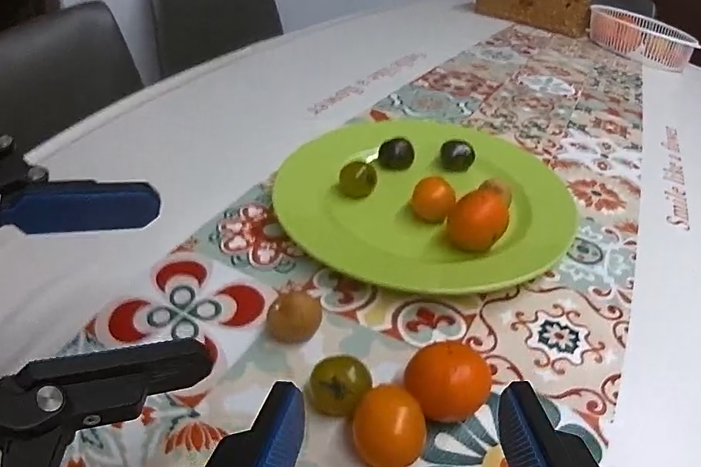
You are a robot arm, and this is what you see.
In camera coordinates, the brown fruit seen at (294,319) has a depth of 23 cm.
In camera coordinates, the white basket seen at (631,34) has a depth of 81 cm.
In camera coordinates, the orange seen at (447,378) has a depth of 20 cm.
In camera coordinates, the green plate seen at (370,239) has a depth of 31 cm.
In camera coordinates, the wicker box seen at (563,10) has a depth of 89 cm.
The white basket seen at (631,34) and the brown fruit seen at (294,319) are 93 cm apart.
